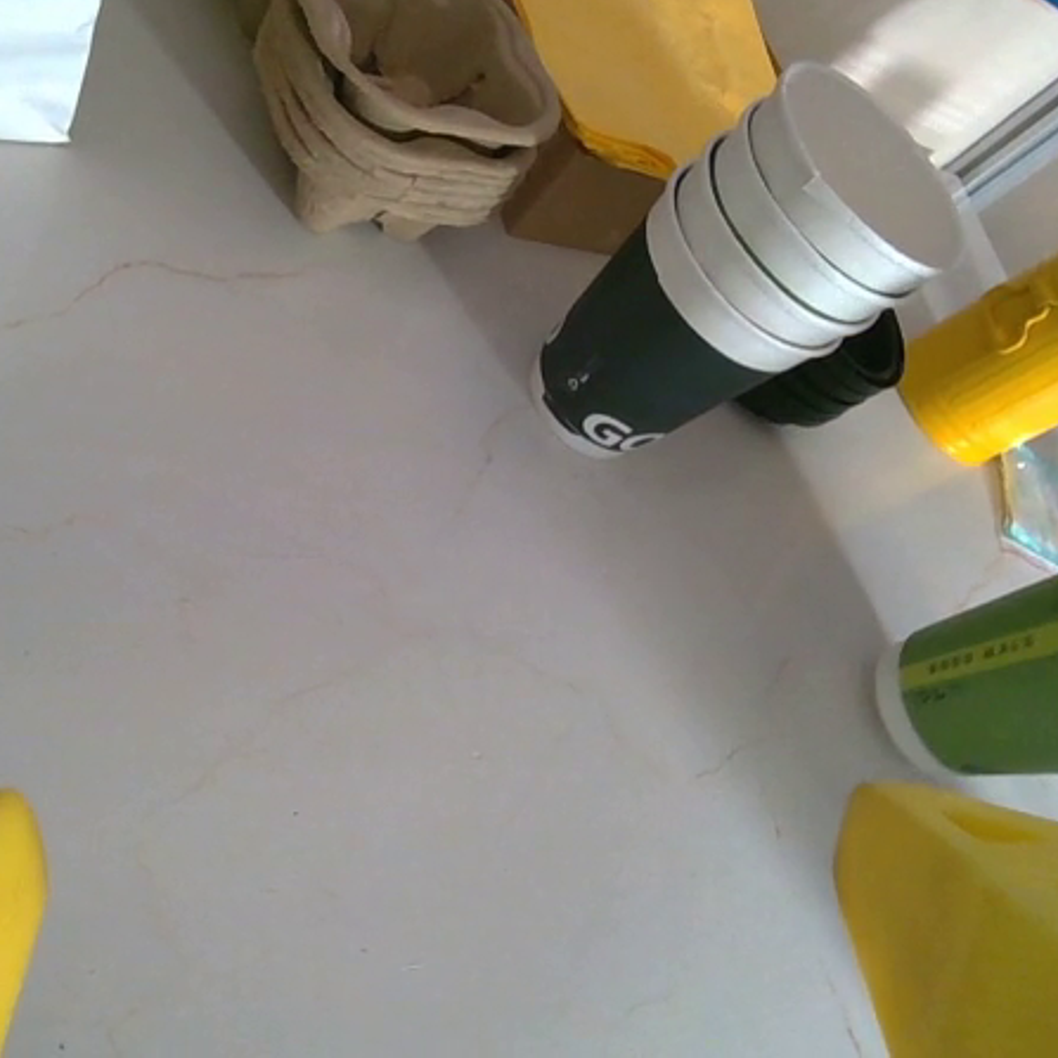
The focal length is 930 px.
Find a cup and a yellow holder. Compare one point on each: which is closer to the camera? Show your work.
Cup: pixel (1033, 680), depth ≈ 34.9 cm
Yellow holder: pixel (1033, 353), depth ≈ 51.3 cm
Comparison: 34.9 < 51.3
Closer to the camera: cup
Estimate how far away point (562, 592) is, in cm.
36.9
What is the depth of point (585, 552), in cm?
38.6
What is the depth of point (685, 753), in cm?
36.4
